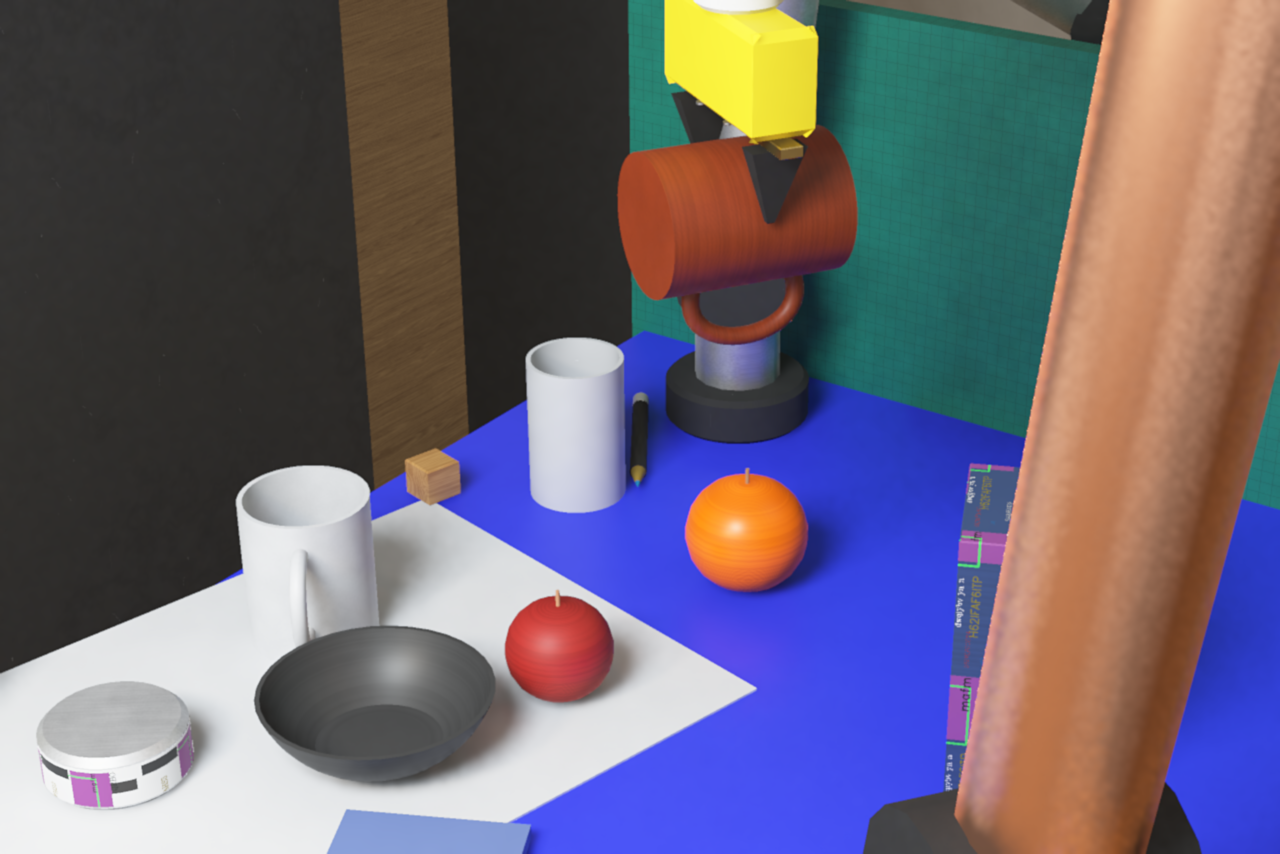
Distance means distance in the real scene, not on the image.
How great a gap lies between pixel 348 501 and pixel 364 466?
706mm

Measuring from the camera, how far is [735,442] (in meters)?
1.607

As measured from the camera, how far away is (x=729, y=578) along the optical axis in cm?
139.4

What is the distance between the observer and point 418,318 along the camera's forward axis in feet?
12.872

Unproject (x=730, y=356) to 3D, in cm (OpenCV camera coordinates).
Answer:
(6.6, -5.2, 160.0)

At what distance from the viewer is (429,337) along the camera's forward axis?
12.629ft

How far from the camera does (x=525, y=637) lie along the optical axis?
1281 millimetres

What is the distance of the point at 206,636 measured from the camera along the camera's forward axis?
1.378 metres

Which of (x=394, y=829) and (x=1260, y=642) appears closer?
(x=394, y=829)

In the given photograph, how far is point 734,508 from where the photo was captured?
138.6 centimetres

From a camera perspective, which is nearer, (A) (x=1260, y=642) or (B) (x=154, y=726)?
(B) (x=154, y=726)

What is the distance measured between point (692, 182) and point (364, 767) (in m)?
0.368

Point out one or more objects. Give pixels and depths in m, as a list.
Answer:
- bowl (375, 701): 1.301 m
- mug (576, 424): 1.489 m

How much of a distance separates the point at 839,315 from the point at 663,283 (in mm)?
560

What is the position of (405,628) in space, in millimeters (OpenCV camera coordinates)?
(-141, 121, 1310)

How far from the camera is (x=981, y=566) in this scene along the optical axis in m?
1.154

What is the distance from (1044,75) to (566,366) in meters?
0.386

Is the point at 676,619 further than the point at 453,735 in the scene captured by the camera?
Yes
